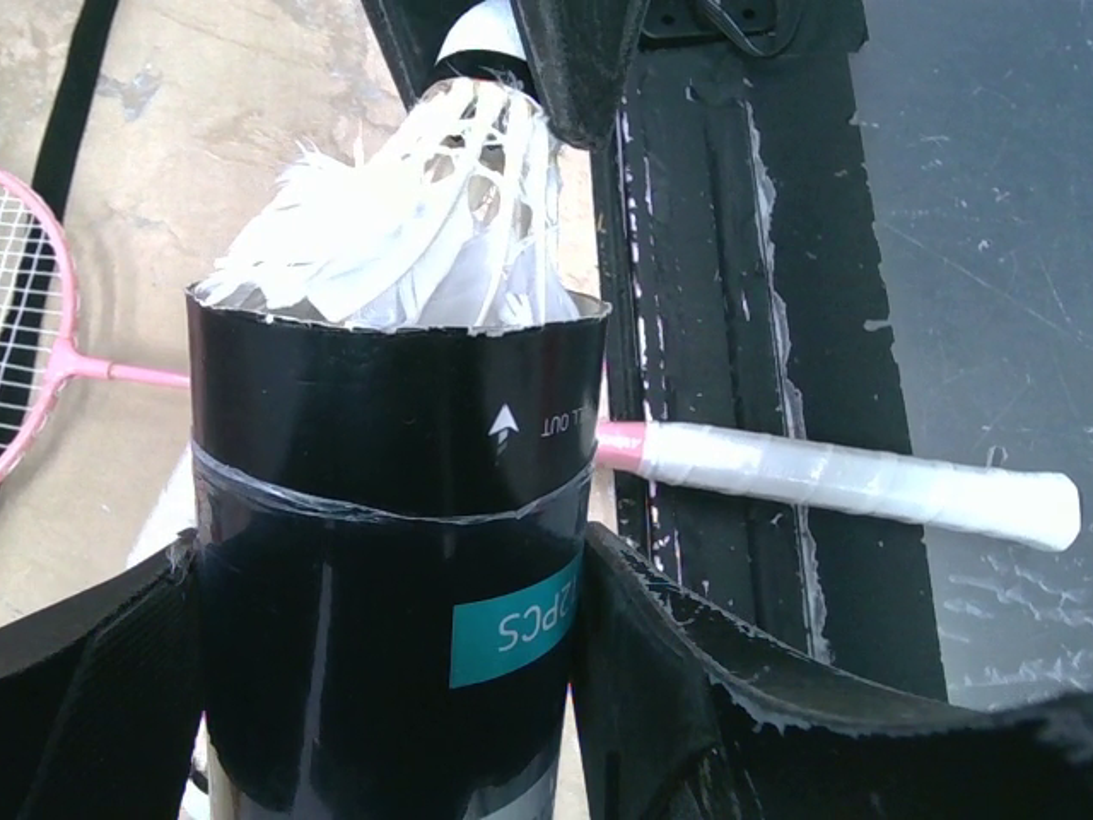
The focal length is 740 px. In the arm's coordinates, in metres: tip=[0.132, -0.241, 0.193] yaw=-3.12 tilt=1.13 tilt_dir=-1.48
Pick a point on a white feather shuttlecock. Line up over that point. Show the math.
White feather shuttlecock: pixel (400, 240)
Where the gripper would land: (411, 541)
Error right in the image ≈ 0.010 m
Error up in the image ≈ 0.032 m
Image right, in the arm's axes = (cos(yaw), sin(yaw)) = (cos(-3.12), sin(-3.12)) = (-1.000, -0.022)
Image up, in the arm's axes = (-sin(yaw), cos(yaw)) = (0.022, -1.000)
Move = error right · image right + error up · image up = 0.010 · (-1.000, -0.022) + 0.032 · (0.022, -1.000) = (-0.009, -0.032) m
New position = tip + move = (0.132, -0.241) + (-0.009, -0.032) = (0.123, -0.273) m
Length of the move = √((-0.009)² + (-0.032)²) = 0.033 m
Lined up before the move (within 0.02 m)? 0.033 ≥ 0.02, so no
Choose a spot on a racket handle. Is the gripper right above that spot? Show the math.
Racket handle: pixel (994, 503)
Where the gripper would land: (411, 541)
Error right in the image ≈ 0.199 m
Error up in the image ≈ 0.030 m
Image right, in the arm's axes = (cos(yaw), sin(yaw)) = (cos(-3.12), sin(-3.12)) = (-1.000, -0.022)
Image up, in the arm's axes = (-sin(yaw), cos(yaw)) = (0.022, -1.000)
Move = error right · image right + error up · image up = 0.199 · (-1.000, -0.022) + 0.030 · (0.022, -1.000) = (-0.198, -0.034) m
New position = tip + move = (0.132, -0.241) + (-0.198, -0.034) = (-0.066, -0.275) m
Length of the move = √((-0.198)² + (-0.034)²) = 0.201 m
Lined up (within 0.02 m)? 0.201 ≥ 0.02, so no
